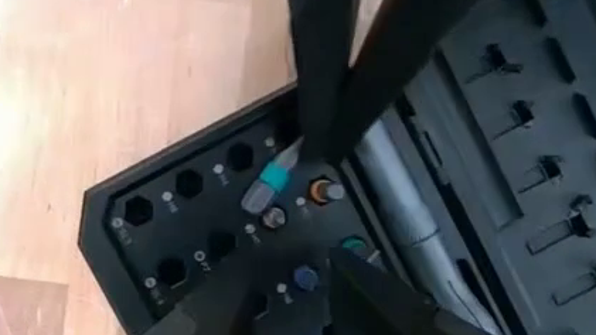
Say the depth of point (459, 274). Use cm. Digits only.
13.3
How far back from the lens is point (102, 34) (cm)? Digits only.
13.4
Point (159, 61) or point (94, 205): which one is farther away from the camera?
point (159, 61)
